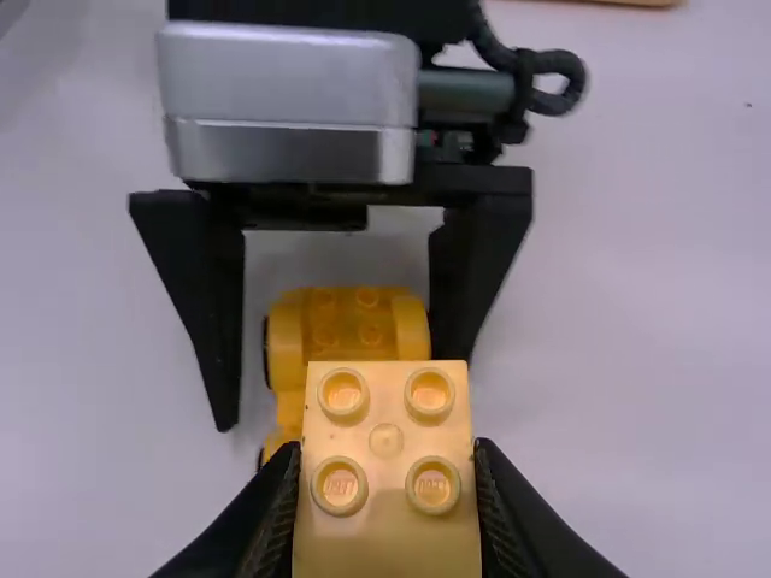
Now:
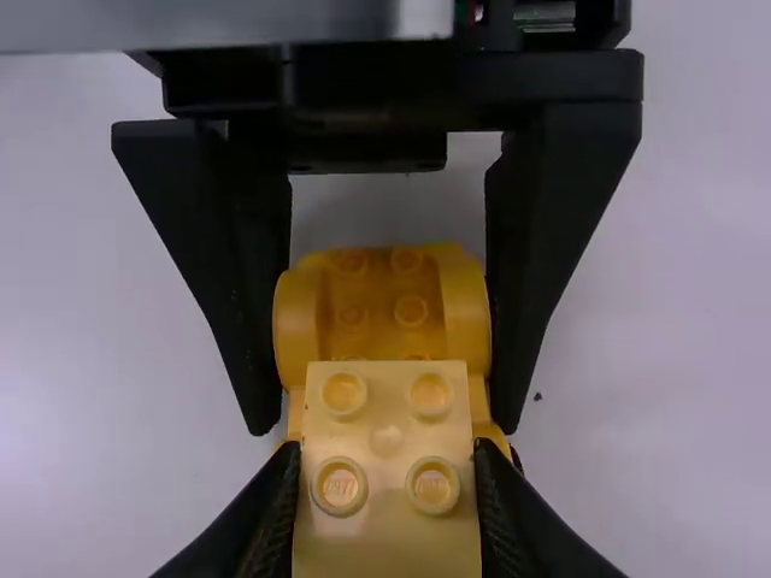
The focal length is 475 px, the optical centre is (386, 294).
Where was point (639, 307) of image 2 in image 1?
[512, 346]
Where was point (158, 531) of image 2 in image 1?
[115, 506]
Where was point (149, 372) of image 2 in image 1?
[117, 377]
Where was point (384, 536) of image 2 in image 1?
moved
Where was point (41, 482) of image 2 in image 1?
[10, 465]
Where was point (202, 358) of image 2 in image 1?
[165, 367]
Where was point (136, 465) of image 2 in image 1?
[100, 452]
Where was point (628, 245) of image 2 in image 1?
[508, 299]
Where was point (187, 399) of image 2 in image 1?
[148, 400]
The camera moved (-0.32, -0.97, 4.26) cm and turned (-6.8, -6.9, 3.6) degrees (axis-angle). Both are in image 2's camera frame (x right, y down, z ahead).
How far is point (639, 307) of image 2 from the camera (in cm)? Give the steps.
In image 1: (512, 346)
Lens distortion: small
Corrected for the turn = (512, 346) rotated by (6.8, 6.9, -3.6) degrees = (576, 280)
Shift in x = 576 - 639 = -63 px
Pixels from centre = 576 - 386 = 190 px
Depth = (focal length * move right - pixels from centre * move ahead) / shift = (475 * (-0.32) - 190 * 4.26) / (-63) = (-152 - 809.4) / (-63) = -961.4 / (-63) = 15.3 cm
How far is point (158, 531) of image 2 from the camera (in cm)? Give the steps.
In image 1: (115, 506)
Lens distortion: small
Corrected for the turn = (115, 506) rotated by (6.8, 6.9, -3.6) degrees = (207, 445)
Shift in y = 445 - 531 = -86 px
Pixels from centre = 445 - 294 = 151 px
Depth = (focal length * move down - pixels from centre * move ahead) / shift = (475 * (-0.97) - 151 * 4.26) / (-86) = (-460.75 - 643.26) / (-86) = -1104.01 / (-86) = 12.8 cm
